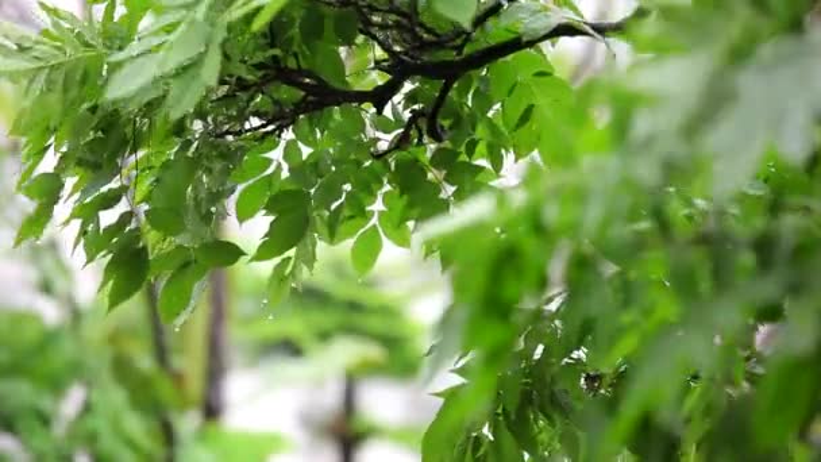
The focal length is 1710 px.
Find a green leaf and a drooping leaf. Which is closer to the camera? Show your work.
Green leaf: pixel (126, 274), depth: about 157.2 cm
Drooping leaf: pixel (366, 250), depth: about 175.3 cm
Depths: 157.2 < 175.3
Answer: green leaf
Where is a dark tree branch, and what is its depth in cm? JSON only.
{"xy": [397, 65], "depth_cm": 161.6}
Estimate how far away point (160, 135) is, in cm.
157.6
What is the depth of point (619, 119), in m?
1.104
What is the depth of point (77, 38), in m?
1.532
